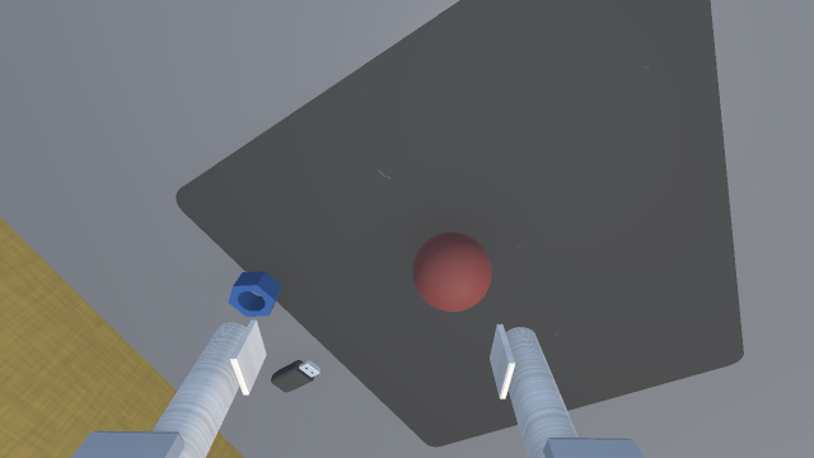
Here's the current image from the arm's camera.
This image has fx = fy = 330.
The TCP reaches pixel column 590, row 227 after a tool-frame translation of 11.7 cm to the right, 1.1 cm up and 7.2 cm forward.
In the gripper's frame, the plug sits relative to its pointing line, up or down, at 11.6 cm down.
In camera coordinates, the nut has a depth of 21.7 cm.
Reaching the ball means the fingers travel 3.4 cm to the right, 0.7 cm up and 3.5 cm forward.
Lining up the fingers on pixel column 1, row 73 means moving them 17.5 cm to the left and 9.1 cm up.
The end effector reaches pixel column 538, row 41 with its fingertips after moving 6.8 cm to the right, 10.4 cm up and 7.2 cm forward.
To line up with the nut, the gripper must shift left.
